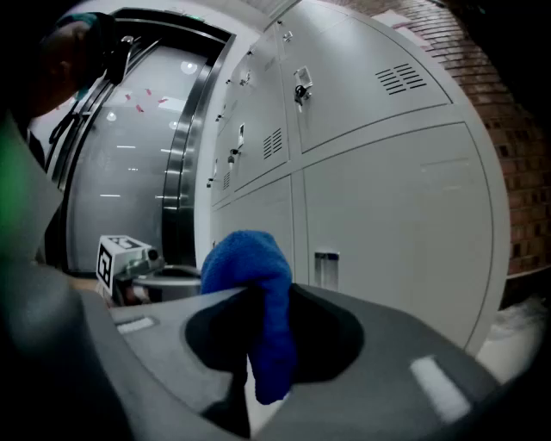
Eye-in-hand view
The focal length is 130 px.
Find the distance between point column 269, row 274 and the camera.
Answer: 8.5 centimetres
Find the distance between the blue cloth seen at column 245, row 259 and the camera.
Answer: 8.4 centimetres
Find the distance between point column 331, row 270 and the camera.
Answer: 18.1 centimetres
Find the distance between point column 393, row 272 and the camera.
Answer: 11.9 centimetres
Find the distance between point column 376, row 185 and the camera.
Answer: 14.0 centimetres
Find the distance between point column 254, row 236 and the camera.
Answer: 9.1 centimetres
